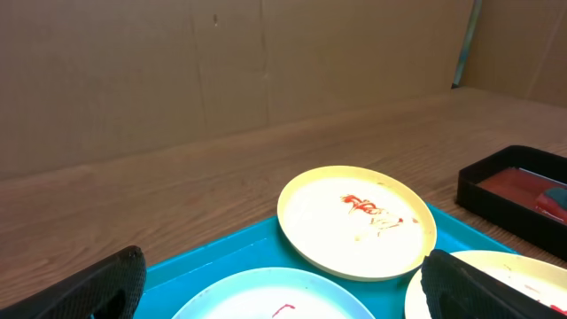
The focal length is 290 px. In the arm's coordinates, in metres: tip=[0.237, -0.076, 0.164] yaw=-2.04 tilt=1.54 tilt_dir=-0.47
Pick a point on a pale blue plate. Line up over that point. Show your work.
Pale blue plate: pixel (265, 297)
Going straight down, the gripper lands: below the picture
Offset right in the picture ≈ -0.020 m
Offset up in the picture ≈ 0.111 m
Picture right, in the arm's axes = (cos(yaw), sin(yaw)) = (cos(-2.04), sin(-2.04)) = (-0.452, -0.892)
Picture up, in the arm's axes = (-sin(yaw), cos(yaw)) = (0.892, -0.452)
Move = offset right × picture right + offset up × picture up = -0.020 × (-0.452, -0.892) + 0.111 × (0.892, -0.452) = (0.108, -0.032) m
Goal = tip + move = (0.237, -0.076) + (0.108, -0.032) = (0.345, -0.108) m
Length of the move = √(0.108² + (-0.032)²) = 0.113 m
Lined up to begin with (within 0.02 m)? 0.113 ≥ 0.02, so no
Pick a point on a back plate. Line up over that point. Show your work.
Back plate: pixel (355, 221)
Going straight down, the gripper lands: below the picture
Offset right in the picture ≈ 0.086 m
Offset up in the picture ≈ 0.216 m
Picture right, in the arm's axes = (cos(yaw), sin(yaw)) = (cos(-2.04), sin(-2.04)) = (-0.452, -0.892)
Picture up, in the arm's axes = (-sin(yaw), cos(yaw)) = (0.892, -0.452)
Move = offset right × picture right + offset up × picture up = 0.086 × (-0.452, -0.892) + 0.216 × (0.892, -0.452) = (0.154, -0.174) m
Goal = tip + move = (0.237, -0.076) + (0.154, -0.174) = (0.391, -0.250) m
Length of the move = √(0.154² + (-0.174)²) = 0.232 m
Lined up to begin with (within 0.02 m)? 0.232 ≥ 0.02, so no
